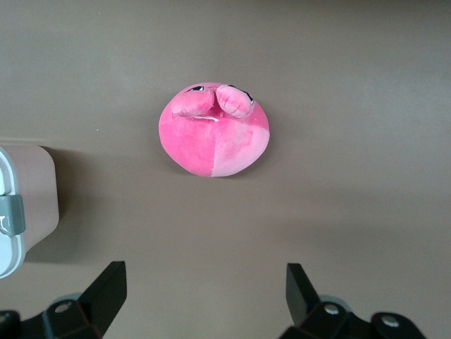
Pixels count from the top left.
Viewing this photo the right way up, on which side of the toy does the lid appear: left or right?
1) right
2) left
2)

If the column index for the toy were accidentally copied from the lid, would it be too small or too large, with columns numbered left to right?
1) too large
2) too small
2)

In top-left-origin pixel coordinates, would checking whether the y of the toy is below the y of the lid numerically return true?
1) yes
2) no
1)

